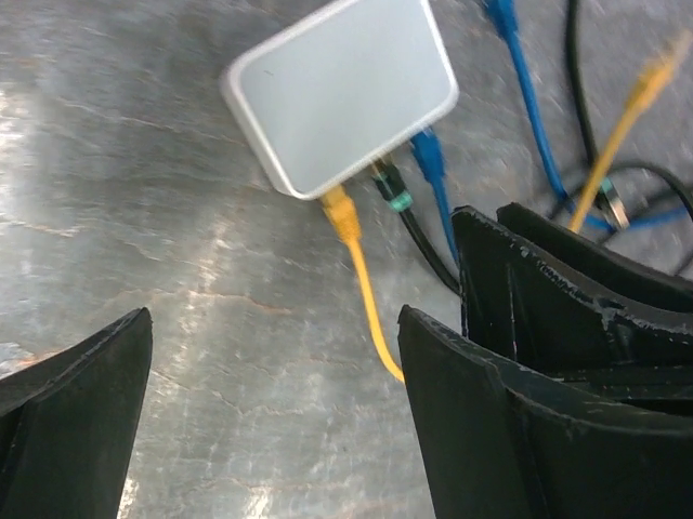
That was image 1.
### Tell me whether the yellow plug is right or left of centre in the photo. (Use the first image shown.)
right

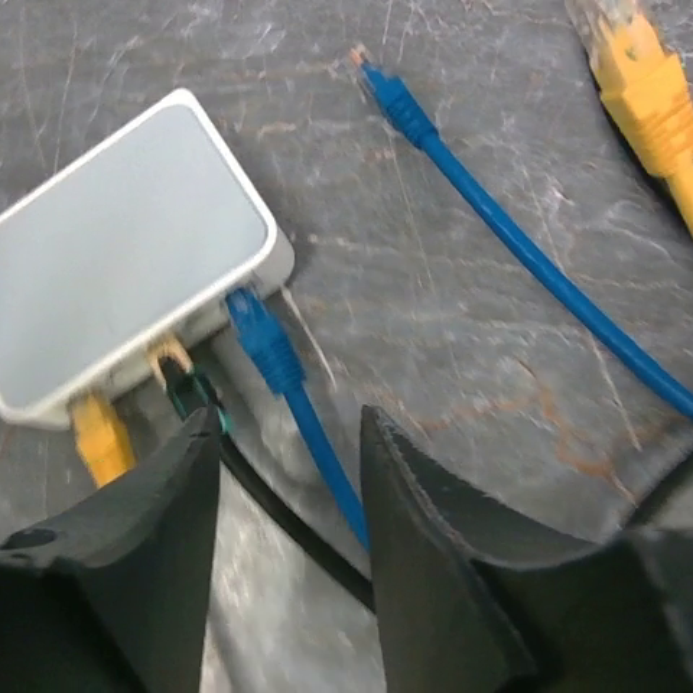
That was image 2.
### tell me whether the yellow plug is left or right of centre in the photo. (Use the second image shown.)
left

